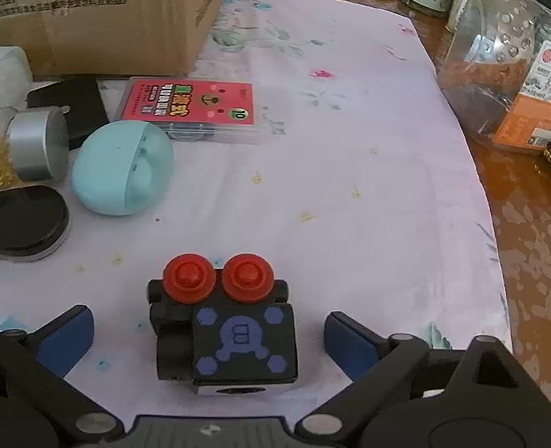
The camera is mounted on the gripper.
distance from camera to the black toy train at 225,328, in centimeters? 11.3cm
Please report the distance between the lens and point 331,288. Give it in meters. 0.169m
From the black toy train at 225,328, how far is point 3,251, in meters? 0.113m
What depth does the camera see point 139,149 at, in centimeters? 17.3cm
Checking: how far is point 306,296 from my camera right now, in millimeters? 165mm
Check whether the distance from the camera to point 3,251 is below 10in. yes
